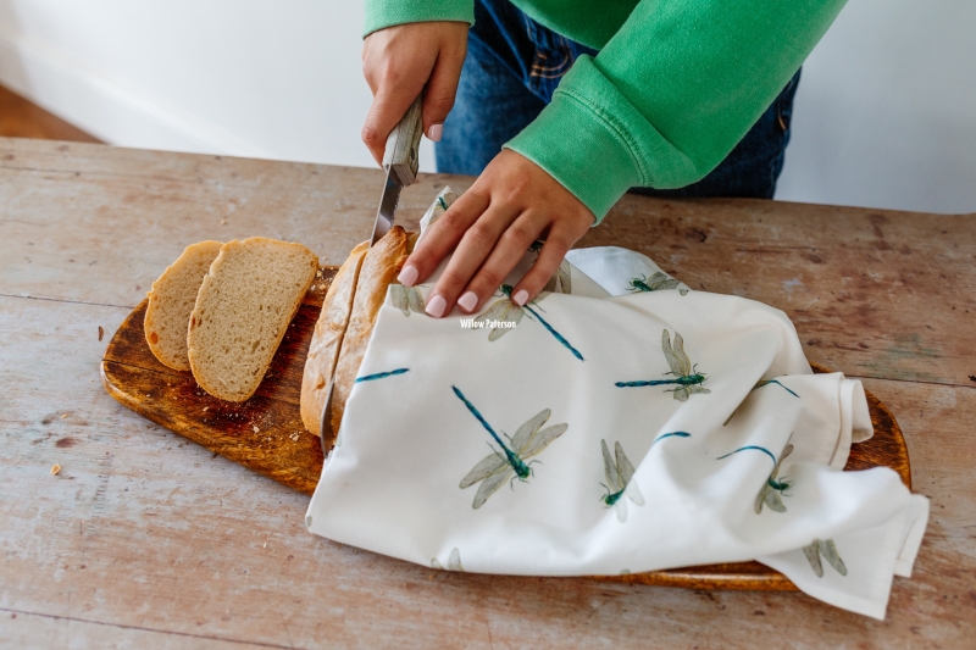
will need to grip the sweater cuff near (598,140), how wide is it
Give it in centimeters.
Answer:
9 centimeters or so.
Q: distance between the bread loaf near (355,331) and the sweater cuff near (598,140)? Give it in centimeters.
Answer:
They're about 19 centimeters apart.
How much distance separates the camera from the kitchen knife near (384,215)? Give it in centimeters.
Answer:
Approximately 64 centimeters.
